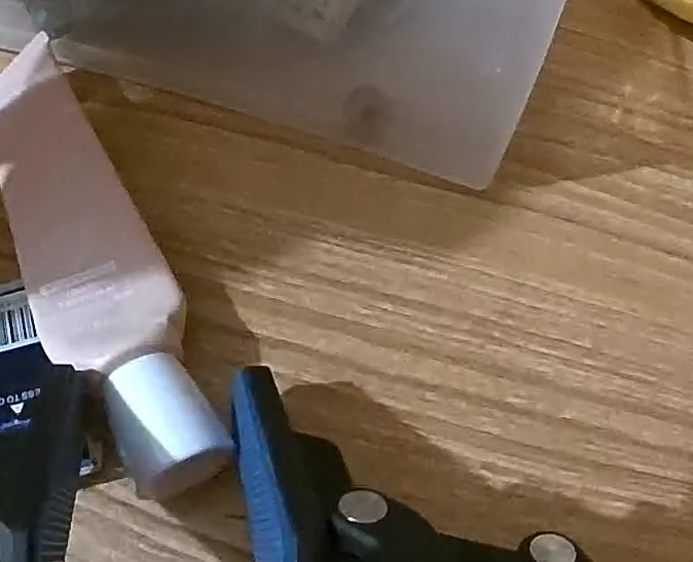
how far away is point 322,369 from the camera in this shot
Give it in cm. 14.2 cm
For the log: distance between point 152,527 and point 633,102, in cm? 20.3 cm
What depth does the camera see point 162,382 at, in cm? 11.3 cm
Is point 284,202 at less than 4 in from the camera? no
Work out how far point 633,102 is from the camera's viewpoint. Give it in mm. 208 mm
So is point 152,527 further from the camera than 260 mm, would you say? no
